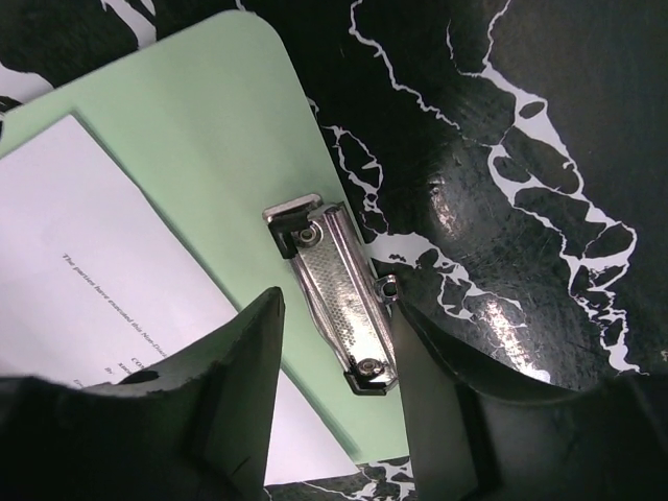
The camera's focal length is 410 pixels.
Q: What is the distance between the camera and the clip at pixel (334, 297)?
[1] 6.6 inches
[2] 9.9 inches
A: [1] 6.6 inches
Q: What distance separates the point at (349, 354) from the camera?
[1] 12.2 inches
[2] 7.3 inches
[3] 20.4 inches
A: [2] 7.3 inches
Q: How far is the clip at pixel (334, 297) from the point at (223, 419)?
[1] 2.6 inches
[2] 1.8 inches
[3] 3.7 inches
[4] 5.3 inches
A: [3] 3.7 inches
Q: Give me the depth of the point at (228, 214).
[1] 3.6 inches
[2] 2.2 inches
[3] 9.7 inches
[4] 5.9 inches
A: [4] 5.9 inches
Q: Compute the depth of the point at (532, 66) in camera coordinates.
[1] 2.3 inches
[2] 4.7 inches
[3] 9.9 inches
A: [2] 4.7 inches
